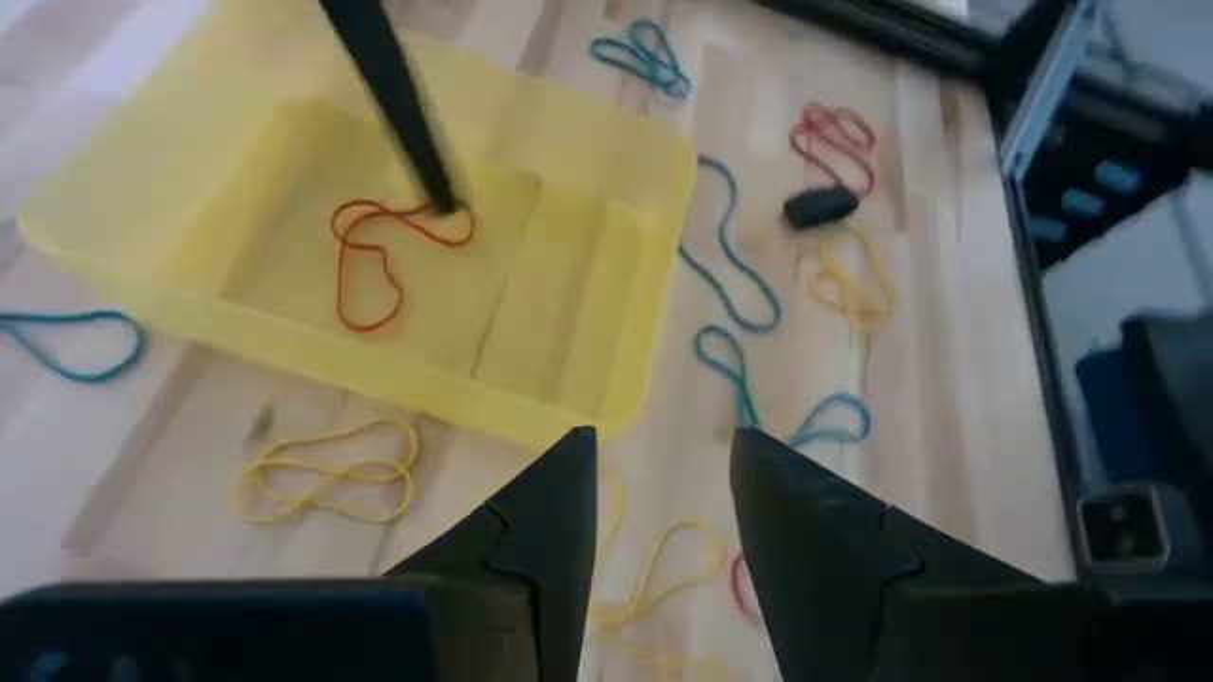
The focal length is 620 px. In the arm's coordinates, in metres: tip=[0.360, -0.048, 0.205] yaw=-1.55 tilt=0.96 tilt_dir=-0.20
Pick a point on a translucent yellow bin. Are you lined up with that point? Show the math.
Translucent yellow bin: at (182, 211)
Going straight down, the gripper lands at: (503, 623)
Offset right in the image: about -0.185 m
Offset up in the image: about 0.184 m
Image right, in the arm's axes = (cos(yaw), sin(yaw)) = (cos(-1.55), sin(-1.55)) = (0.021, -1.000)
Image up, in the arm's axes = (-sin(yaw), cos(yaw)) = (1.000, 0.021)
Move = offset right * image right + offset up * image up = -0.185 * (0.021, -1.000) + 0.184 * (1.000, 0.021) = (0.180, 0.189) m
Goal = tip + move = (0.360, -0.048) + (0.180, 0.189) = (0.540, 0.141) m
Length of the move = sqrt(0.180^2 + 0.189^2) = 0.261 m
Lined up (within 0.02 m)? 0.261 >= 0.02, so no
